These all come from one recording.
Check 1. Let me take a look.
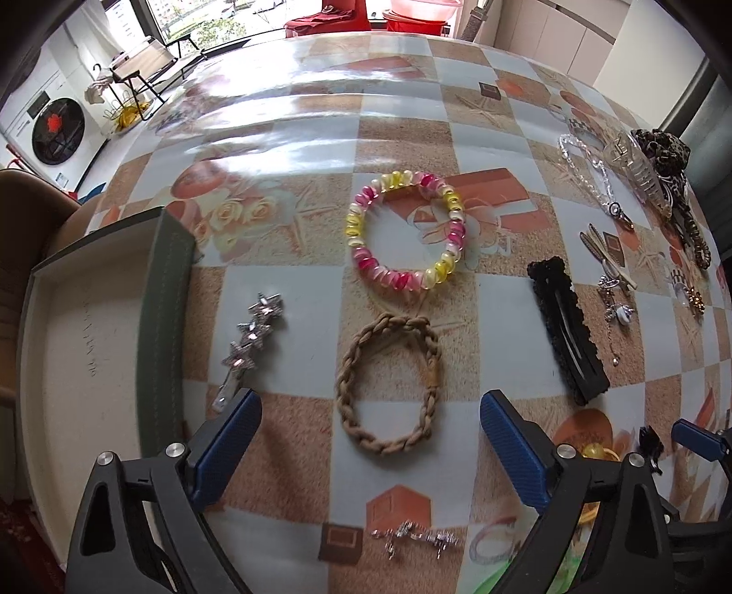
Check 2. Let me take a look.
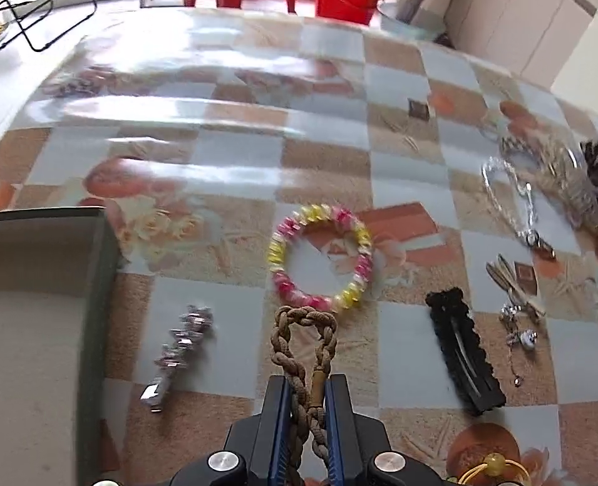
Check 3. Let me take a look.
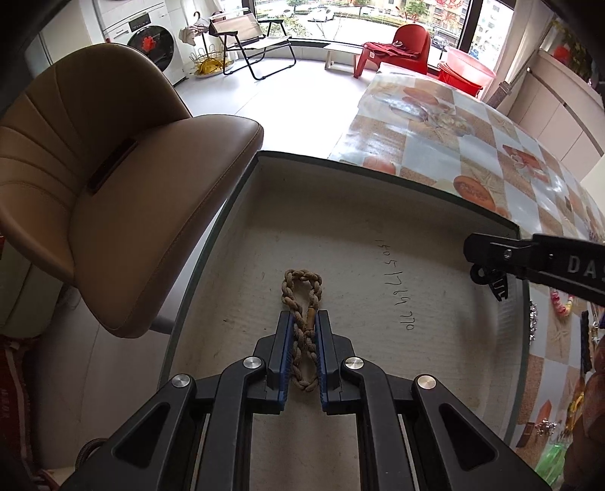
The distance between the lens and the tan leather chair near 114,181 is 360 millimeters.
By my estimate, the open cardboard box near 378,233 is 155 millimeters from the camera.
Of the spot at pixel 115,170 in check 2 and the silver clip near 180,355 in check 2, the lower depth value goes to the silver clip near 180,355 in check 2.
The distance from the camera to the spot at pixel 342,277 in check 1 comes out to 137 millimeters.
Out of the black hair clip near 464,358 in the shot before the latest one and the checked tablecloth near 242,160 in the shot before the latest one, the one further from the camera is the checked tablecloth.
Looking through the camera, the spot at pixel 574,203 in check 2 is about 301 millimeters away.
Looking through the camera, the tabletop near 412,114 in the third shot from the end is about 173 millimeters away.
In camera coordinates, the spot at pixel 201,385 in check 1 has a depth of 123 millimeters.
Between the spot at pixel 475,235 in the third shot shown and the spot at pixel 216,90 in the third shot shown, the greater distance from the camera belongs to the spot at pixel 216,90 in the third shot shown.
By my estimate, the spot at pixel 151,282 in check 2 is 215 millimeters from the camera.
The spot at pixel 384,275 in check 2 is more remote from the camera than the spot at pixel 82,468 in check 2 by 107 millimeters.
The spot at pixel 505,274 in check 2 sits 250 millimeters from the camera.
